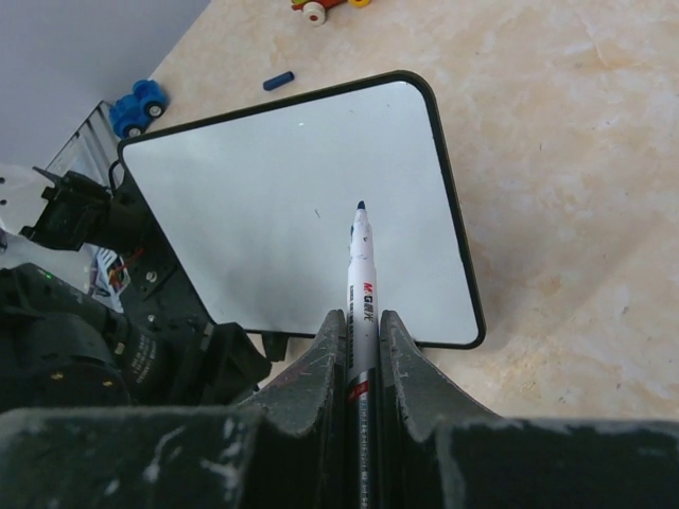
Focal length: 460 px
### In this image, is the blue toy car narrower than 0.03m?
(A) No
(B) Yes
A

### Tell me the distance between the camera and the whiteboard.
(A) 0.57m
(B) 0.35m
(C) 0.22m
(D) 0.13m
B

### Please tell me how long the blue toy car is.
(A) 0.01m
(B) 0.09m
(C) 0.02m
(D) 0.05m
B

